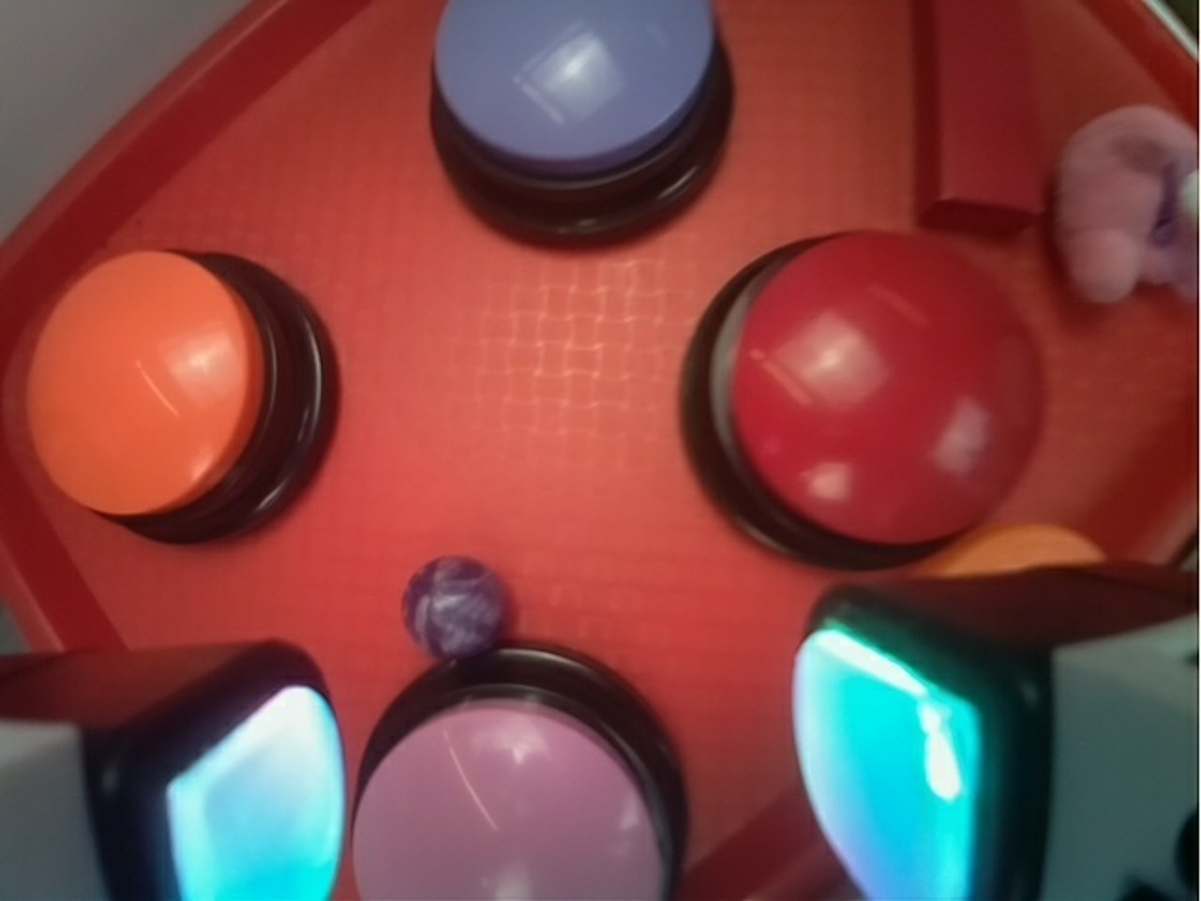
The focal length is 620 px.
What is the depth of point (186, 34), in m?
0.181
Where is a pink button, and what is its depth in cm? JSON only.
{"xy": [509, 809], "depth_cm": 13.2}
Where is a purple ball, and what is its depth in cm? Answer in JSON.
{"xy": [453, 605], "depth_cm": 14.5}
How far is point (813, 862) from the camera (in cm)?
14.0
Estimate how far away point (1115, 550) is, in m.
0.145
